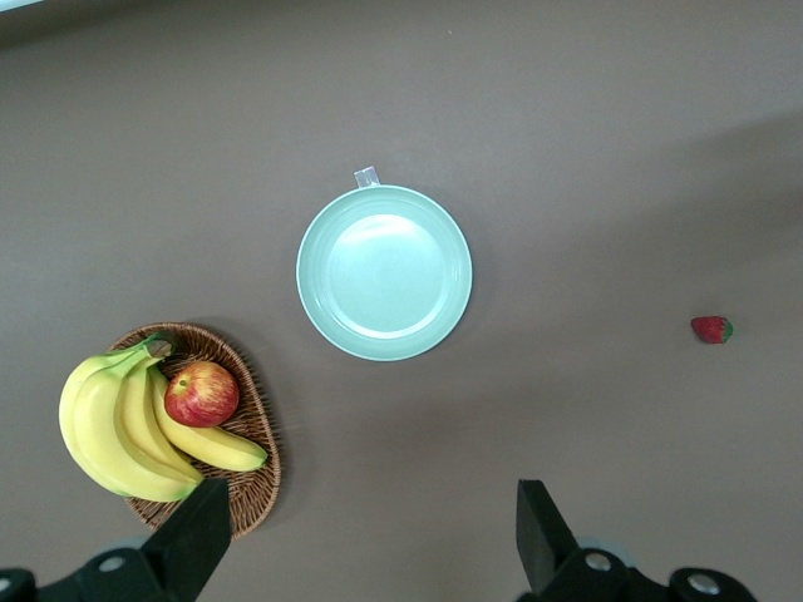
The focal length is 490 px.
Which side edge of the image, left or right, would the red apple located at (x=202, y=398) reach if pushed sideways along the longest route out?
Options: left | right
right
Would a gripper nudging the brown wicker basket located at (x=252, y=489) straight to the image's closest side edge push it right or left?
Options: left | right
left
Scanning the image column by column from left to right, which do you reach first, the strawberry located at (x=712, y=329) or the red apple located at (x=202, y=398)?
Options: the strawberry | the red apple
the red apple
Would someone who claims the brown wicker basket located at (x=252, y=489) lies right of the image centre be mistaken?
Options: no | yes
yes
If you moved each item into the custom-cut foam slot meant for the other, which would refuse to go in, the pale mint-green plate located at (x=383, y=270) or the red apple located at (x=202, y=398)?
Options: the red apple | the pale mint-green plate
the pale mint-green plate
